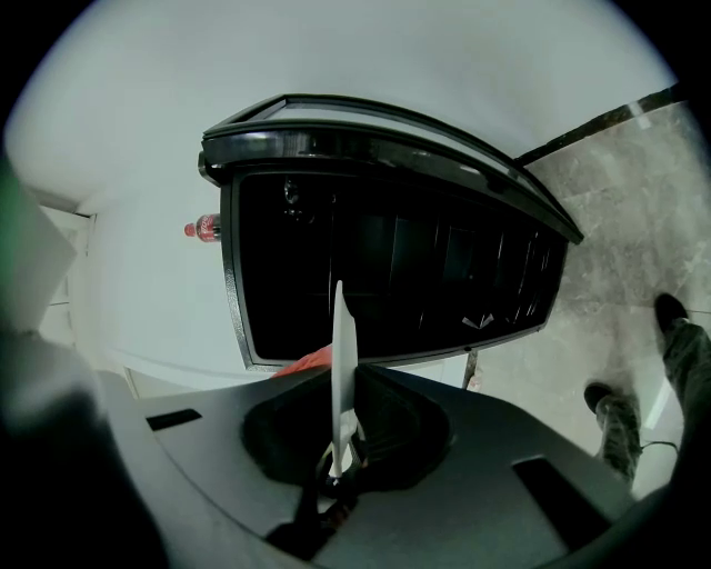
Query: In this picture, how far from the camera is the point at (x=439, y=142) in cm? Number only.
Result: 16.7
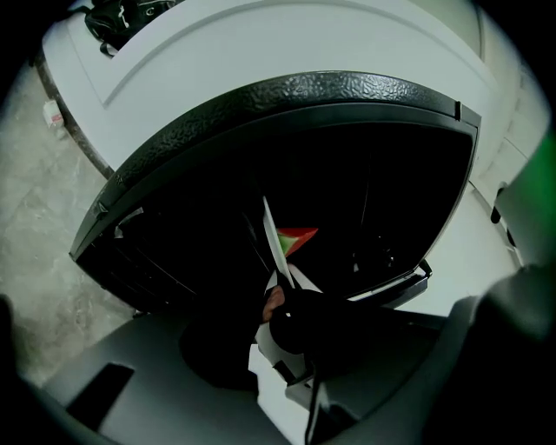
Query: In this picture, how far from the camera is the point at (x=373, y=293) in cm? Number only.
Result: 24.1
